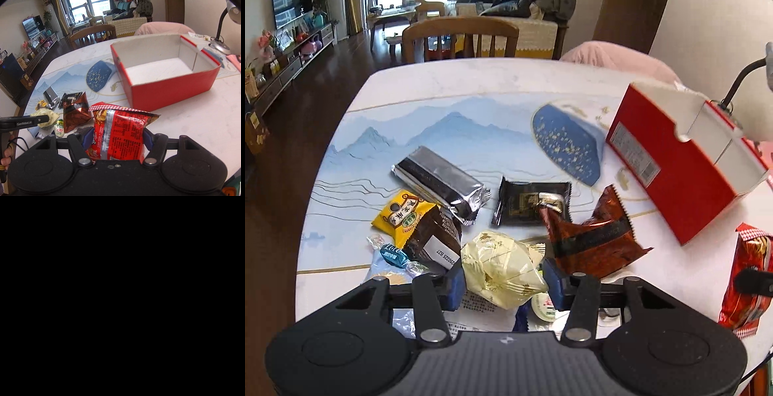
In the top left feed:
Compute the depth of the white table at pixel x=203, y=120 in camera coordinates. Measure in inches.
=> Around 9.2 in.
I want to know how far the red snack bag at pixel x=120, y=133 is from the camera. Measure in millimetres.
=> Around 123 mm.
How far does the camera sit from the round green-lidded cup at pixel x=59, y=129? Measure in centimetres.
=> Around 27.5 cm.
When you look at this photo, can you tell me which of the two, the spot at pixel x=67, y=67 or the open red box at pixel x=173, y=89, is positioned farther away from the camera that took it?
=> The spot at pixel x=67, y=67.
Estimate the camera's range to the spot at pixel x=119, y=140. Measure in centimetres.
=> Around 12.1 cm.
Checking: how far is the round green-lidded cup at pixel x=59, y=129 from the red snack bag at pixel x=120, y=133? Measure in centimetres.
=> Around 22.7 cm.
